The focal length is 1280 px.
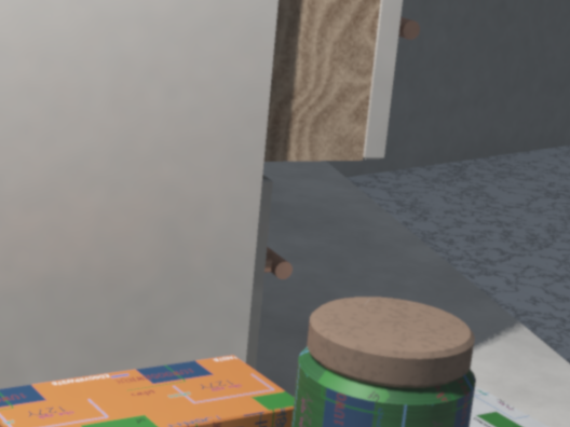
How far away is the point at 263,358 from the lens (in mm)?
808

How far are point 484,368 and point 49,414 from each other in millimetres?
381

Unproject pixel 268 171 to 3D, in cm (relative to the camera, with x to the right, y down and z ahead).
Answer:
(-1.7, -4.2, 130.1)

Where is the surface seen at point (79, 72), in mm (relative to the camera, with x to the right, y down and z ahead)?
(-98, -67, 609)

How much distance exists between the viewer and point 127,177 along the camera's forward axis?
2.082ft

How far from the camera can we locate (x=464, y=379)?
517mm

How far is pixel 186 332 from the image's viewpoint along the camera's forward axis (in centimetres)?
67.3

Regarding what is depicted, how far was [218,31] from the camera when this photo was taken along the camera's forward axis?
63.3 cm

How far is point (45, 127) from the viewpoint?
610mm

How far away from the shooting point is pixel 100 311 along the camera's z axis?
0.649m

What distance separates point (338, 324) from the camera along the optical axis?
0.517 meters

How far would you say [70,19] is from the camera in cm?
60.1

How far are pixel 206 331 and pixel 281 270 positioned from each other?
0.082 meters

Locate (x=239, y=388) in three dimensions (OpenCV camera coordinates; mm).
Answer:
(-20, 78, 568)
